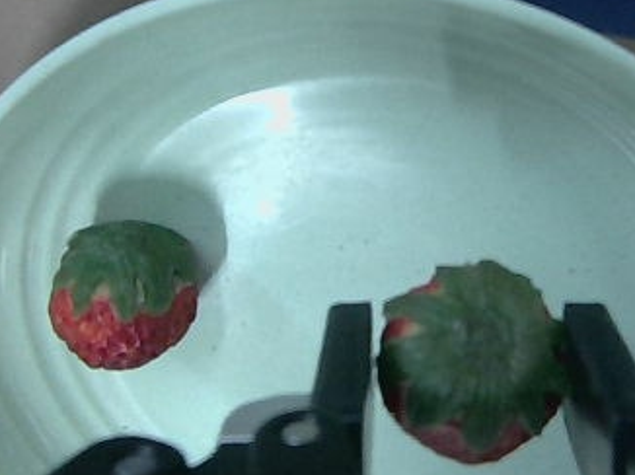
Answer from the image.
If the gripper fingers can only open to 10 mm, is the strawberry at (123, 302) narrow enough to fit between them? no
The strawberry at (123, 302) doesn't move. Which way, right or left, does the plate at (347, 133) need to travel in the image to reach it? left
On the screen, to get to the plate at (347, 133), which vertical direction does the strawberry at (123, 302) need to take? up
